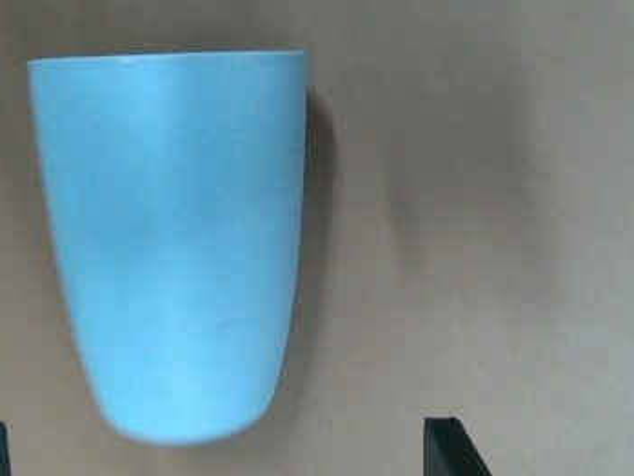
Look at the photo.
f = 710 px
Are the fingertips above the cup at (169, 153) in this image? no
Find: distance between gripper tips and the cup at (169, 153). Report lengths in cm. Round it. about 7 centimeters
